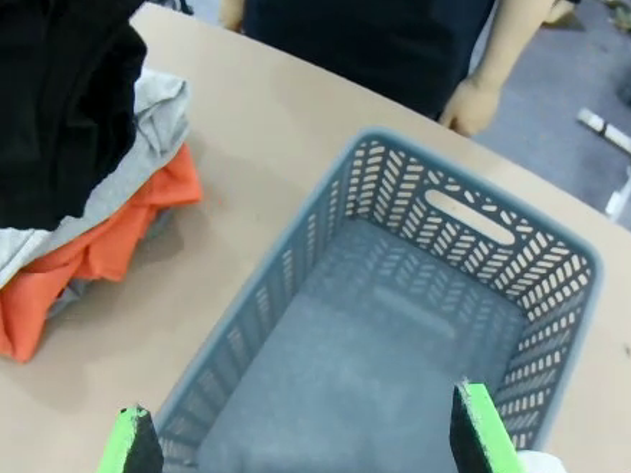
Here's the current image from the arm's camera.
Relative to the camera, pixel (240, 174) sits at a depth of 524 millimetres.
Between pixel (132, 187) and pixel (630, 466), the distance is 525 millimetres.
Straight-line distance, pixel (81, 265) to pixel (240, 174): 186 millimetres.
